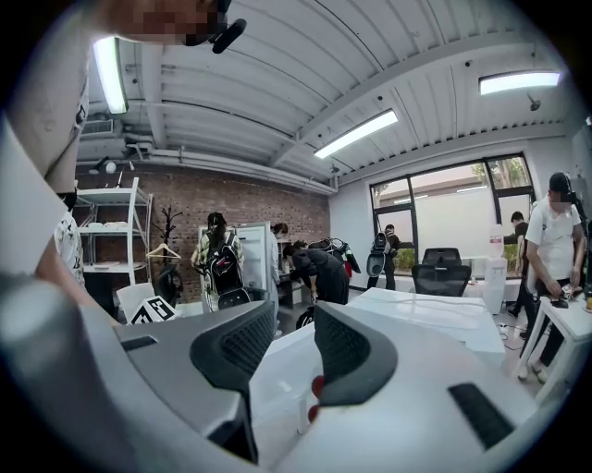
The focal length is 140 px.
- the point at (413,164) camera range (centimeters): 219.4
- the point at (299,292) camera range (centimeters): 255.2
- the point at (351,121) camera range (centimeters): 161.9
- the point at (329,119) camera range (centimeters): 142.2
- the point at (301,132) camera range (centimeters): 182.0
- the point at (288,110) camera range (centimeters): 146.1
